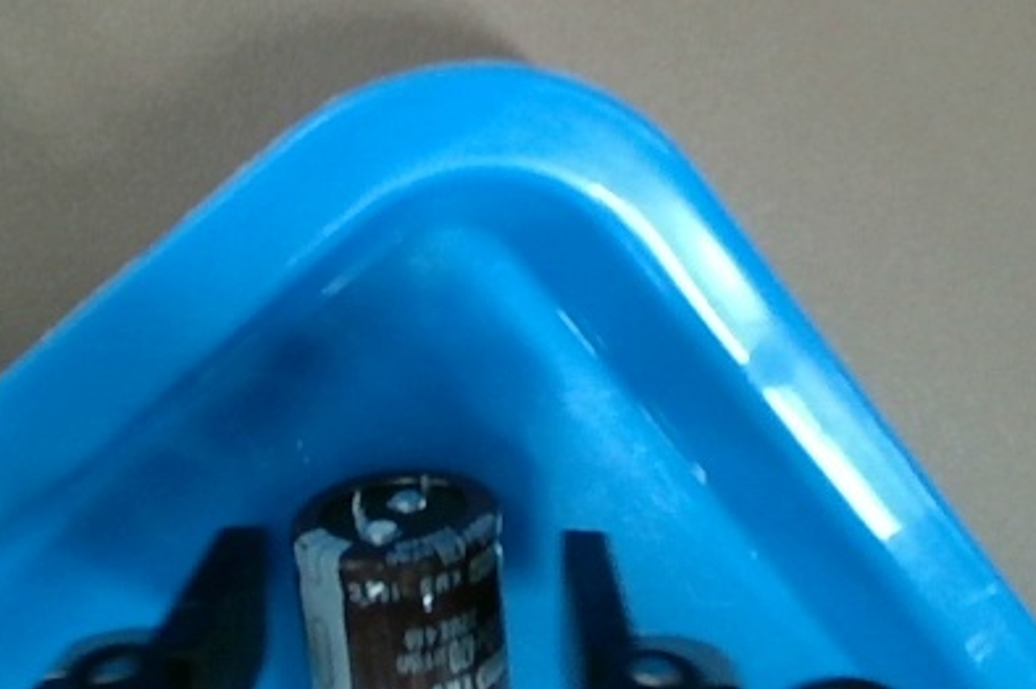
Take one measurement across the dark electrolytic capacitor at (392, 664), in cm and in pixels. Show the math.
Real size ≈ 2.7 cm
Edge pixels: (310, 669), (504, 658)
Apparent size = √((504 - 310)² + (669 - 658)²) = 194 px
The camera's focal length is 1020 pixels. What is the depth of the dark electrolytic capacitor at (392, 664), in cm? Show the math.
Distance = focal length × real size / apparent size = 1020 × 2.7 / 194 = 14.2 cm
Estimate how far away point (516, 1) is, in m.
0.151
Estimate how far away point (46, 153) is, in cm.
14.4
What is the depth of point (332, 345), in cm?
15.0
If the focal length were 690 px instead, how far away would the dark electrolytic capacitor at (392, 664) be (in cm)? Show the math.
Distance = focal length × real size / apparent size = 690 × 2.7 / 194 = 9.6 cm
